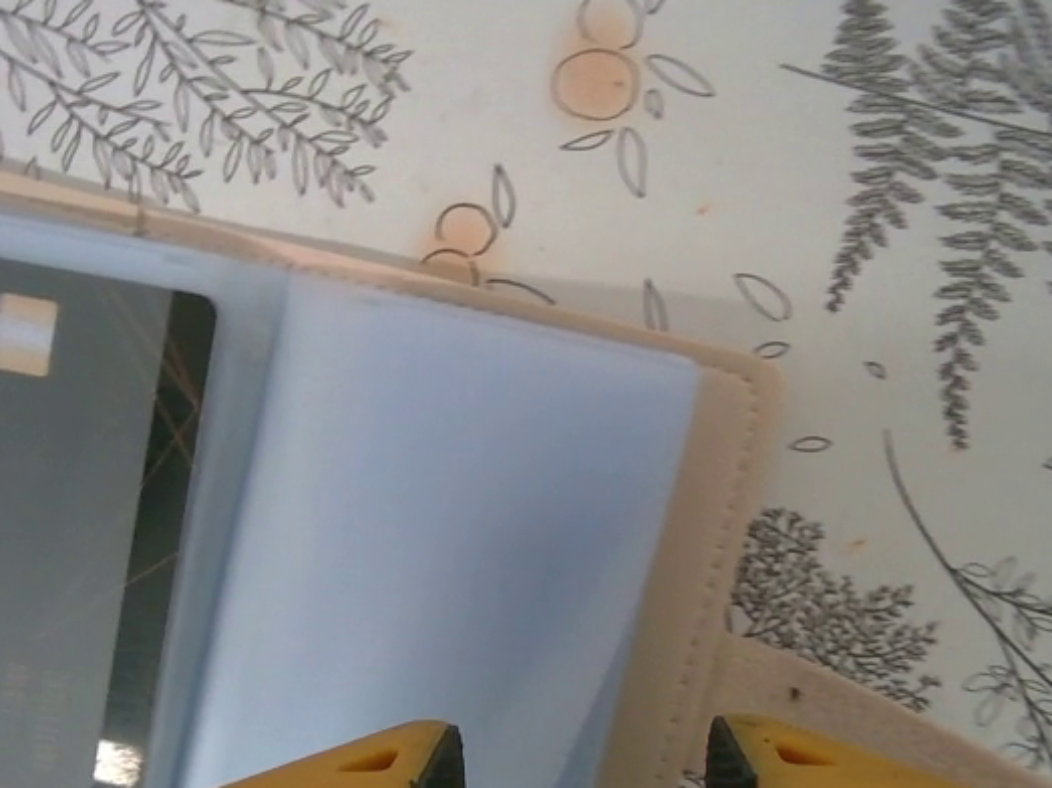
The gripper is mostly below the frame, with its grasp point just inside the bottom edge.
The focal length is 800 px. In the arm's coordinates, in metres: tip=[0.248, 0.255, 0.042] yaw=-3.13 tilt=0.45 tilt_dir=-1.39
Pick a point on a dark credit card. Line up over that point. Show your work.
Dark credit card: at (71, 372)
Where the gripper would land: (599, 699)
Offset right in the image ≈ -0.074 m
Offset up in the image ≈ 0.048 m
Image right, in the arm's axes = (cos(yaw), sin(yaw)) = (cos(-3.13), sin(-3.13)) = (-1.000, -0.012)
Image up, in the arm's axes = (-sin(yaw), cos(yaw)) = (0.012, -1.000)
Move = offset right × image right + offset up × image up = -0.074 × (-1.000, -0.012) + 0.048 × (0.012, -1.000) = (0.075, -0.047) m
Goal = tip + move = (0.248, 0.255) + (0.075, -0.047) = (0.323, 0.208) m
Length of the move = √(0.075² + (-0.047)²) = 0.089 m
Already lined up (within 0.02 m)? 0.089 ≥ 0.02, so no
